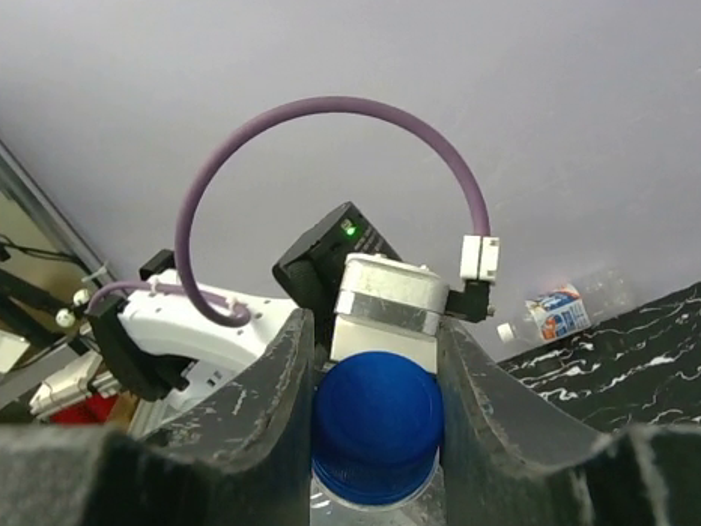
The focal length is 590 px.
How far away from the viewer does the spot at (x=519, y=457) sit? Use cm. 6.4 cm.
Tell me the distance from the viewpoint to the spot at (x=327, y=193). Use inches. About 31.2 in.
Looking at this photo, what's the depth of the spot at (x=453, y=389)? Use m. Looks like 0.096 m.
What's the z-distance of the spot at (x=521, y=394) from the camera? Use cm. I'd say 9.2 cm.
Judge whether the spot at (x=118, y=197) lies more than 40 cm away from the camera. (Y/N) Y
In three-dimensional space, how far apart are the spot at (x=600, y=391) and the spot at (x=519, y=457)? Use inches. About 29.2 in, straight-line.
